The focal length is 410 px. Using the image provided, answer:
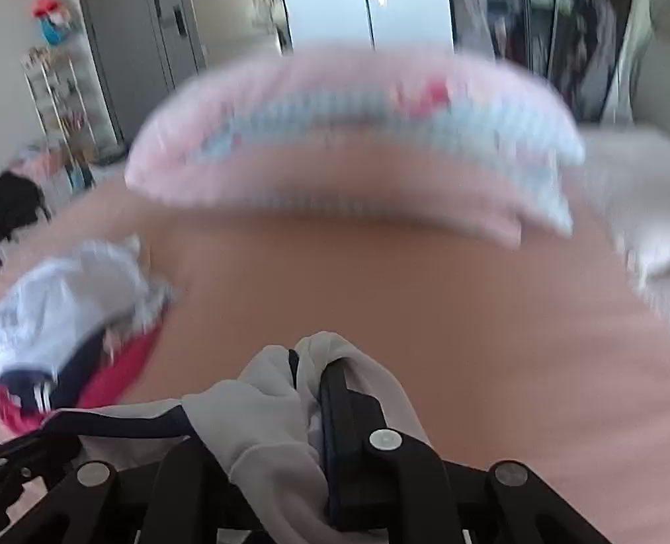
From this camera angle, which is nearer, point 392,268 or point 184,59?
point 392,268

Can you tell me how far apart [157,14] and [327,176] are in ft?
7.632

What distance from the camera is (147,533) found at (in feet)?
0.169

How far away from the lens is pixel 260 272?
0.753 m

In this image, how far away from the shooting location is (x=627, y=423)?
383 millimetres

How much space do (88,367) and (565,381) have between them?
0.667 meters

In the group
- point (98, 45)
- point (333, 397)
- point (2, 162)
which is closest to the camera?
point (333, 397)

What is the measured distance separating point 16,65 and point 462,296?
2.710 metres

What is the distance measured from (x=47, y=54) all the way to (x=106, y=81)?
605mm

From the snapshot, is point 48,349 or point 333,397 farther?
point 48,349

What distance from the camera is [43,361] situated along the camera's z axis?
0.490 m

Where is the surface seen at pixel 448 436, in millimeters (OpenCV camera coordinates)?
(133, 191, 434)

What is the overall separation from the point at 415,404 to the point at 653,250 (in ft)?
1.756

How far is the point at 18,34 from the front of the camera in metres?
1.630

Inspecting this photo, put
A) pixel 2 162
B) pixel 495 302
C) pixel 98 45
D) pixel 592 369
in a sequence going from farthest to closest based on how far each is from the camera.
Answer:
pixel 98 45, pixel 2 162, pixel 495 302, pixel 592 369

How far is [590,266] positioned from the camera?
62.9 centimetres

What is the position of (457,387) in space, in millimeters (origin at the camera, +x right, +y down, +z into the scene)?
(157, 147, 489)

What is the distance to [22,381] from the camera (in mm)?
468

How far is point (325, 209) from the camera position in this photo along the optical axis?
0.866m

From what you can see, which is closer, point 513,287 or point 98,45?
point 513,287

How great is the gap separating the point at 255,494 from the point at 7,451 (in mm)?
135

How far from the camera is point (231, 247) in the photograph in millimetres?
844

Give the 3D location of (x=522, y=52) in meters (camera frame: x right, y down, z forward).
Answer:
(0.946, -1.059, 1.640)
